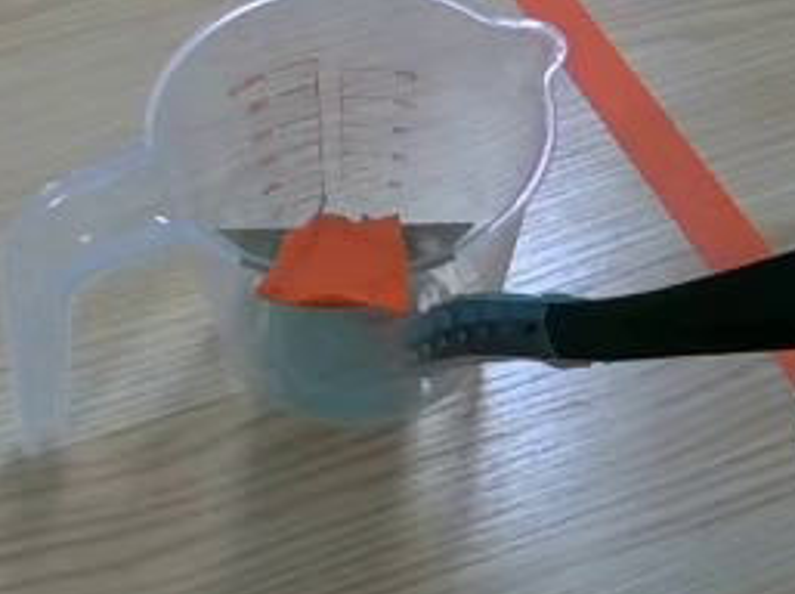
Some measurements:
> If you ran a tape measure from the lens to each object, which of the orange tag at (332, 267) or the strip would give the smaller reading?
The orange tag
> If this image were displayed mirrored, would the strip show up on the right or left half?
Left
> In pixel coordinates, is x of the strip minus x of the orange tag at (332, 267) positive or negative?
Positive
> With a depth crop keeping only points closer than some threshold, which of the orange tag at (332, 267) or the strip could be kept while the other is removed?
The orange tag
